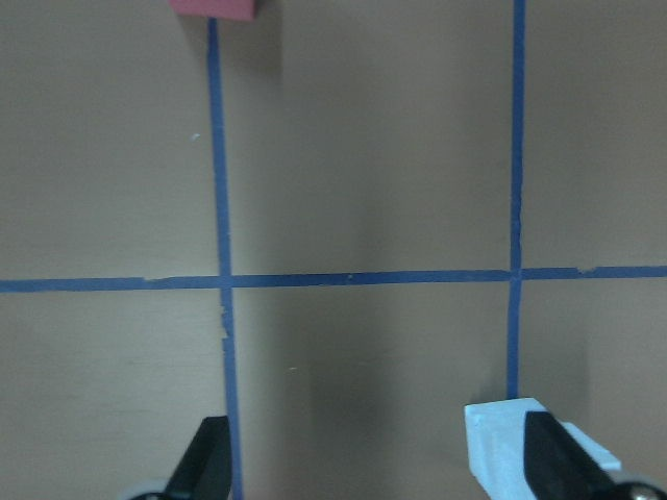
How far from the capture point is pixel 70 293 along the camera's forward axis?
1.249ft

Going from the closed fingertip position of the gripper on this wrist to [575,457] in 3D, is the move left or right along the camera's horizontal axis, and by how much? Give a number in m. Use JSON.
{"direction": "right", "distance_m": 0.045}

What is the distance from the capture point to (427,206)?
39.5cm

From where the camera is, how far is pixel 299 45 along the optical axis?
0.375m

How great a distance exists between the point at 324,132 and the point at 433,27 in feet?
0.390

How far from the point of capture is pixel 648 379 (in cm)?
42.4

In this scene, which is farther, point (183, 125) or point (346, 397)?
point (346, 397)

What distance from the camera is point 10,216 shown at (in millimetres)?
372

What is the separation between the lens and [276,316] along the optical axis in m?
0.394

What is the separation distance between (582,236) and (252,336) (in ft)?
0.944

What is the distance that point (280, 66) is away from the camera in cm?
37.6

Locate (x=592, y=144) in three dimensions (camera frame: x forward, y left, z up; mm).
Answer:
(400, -212, 89)

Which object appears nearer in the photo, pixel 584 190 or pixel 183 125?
pixel 183 125

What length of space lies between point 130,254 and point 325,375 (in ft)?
0.606

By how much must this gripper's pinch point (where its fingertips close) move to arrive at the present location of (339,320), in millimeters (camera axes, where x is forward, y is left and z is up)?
(238, 10, 1)

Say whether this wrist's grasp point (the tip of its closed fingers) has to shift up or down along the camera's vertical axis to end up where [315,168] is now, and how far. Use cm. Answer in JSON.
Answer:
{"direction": "up", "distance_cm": 12.4}

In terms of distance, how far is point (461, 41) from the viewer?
1.259ft

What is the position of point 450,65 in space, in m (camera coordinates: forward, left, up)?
(0.385, -0.091, 0.149)

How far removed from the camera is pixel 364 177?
1.277 feet

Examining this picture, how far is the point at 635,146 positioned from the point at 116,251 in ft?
1.420

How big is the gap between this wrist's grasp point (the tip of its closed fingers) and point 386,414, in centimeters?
26.3

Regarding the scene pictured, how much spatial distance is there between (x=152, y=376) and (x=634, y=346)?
16.14 inches

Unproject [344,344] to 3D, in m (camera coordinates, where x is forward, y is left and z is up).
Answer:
(0.401, -0.007, -0.077)

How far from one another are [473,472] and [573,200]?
0.806 feet
